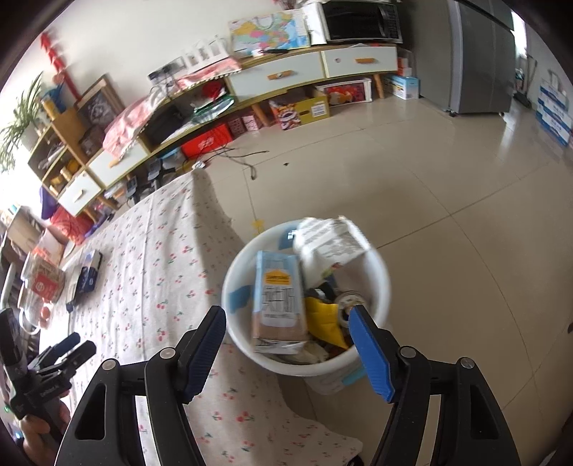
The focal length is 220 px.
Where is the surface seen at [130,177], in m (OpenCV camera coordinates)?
(-0.919, -0.439, 0.996)

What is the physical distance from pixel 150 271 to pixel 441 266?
651 mm

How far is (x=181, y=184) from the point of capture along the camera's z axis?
0.397 metres

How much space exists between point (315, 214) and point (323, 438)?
23.31 inches

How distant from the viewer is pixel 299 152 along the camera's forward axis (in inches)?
34.33

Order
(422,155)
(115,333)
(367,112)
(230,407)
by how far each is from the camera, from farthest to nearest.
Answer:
(367,112) → (422,155) → (115,333) → (230,407)

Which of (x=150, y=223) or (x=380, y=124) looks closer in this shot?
(x=150, y=223)

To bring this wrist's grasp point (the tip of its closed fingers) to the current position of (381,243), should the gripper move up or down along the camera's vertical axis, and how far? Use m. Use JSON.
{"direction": "up", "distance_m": 0.061}

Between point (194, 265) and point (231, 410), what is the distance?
187mm

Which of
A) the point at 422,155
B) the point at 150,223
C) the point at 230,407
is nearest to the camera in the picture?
the point at 230,407

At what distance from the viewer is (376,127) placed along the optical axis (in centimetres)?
87.1

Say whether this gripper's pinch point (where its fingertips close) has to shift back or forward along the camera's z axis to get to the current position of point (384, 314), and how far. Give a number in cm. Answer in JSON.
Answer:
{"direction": "forward", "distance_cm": 6.9}

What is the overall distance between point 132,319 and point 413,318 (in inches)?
22.16

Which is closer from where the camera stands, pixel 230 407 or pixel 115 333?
pixel 230 407

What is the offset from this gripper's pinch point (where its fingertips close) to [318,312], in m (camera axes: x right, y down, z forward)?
(0.030, 0.025, 0.092)

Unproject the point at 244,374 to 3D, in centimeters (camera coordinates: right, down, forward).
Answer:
(-4.7, 13.0, 20.9)

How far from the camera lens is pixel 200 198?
0.377 meters

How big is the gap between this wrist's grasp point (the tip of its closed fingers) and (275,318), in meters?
0.074

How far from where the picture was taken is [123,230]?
0.376m

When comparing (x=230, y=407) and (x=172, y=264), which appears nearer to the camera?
(x=230, y=407)

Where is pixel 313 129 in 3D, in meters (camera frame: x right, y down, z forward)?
(0.127, -0.603, 0.957)

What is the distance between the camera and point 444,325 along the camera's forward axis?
0.414 metres

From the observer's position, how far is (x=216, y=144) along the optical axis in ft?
3.533

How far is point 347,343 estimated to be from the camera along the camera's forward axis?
0.215 meters

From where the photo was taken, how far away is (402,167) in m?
0.701

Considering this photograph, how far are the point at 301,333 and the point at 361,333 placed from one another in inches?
4.43

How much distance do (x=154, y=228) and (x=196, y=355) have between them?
34.2cm
